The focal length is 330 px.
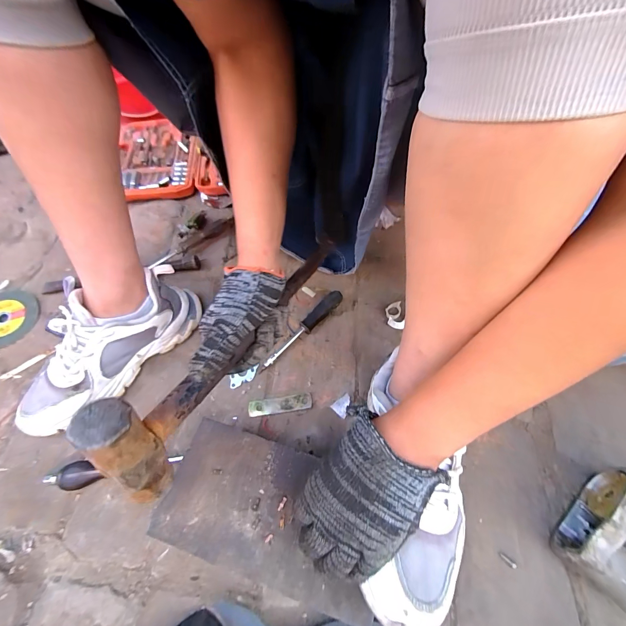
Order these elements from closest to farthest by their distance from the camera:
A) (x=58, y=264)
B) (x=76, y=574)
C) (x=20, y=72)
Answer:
1. (x=20, y=72)
2. (x=76, y=574)
3. (x=58, y=264)

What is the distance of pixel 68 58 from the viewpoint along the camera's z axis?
279 mm

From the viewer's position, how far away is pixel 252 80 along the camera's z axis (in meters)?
0.30

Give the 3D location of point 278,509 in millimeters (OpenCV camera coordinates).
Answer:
(-35, 196, 327)

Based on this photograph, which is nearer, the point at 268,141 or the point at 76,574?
the point at 268,141

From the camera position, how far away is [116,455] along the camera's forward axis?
21.0 cm

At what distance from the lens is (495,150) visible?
6.29 inches

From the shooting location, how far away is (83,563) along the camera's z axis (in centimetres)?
36.7

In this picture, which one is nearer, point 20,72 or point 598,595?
point 20,72

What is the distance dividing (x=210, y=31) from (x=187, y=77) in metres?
0.04

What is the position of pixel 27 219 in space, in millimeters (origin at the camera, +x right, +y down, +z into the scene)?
(-583, -192, 669)

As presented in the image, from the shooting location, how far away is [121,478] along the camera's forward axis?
0.728 feet

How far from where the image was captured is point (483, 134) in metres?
0.16

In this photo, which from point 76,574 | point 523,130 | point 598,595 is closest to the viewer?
point 523,130

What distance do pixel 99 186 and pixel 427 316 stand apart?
14.14 inches

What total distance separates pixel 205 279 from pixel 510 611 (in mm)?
570

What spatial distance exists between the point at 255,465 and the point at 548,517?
1.059 ft

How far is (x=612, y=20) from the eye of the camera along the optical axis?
0.12m

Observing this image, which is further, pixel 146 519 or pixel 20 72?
pixel 146 519

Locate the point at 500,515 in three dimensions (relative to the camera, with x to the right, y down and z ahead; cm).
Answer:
(20.7, 22.3, 36.2)

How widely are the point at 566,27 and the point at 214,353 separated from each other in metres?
0.28

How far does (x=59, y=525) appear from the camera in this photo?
0.39 m
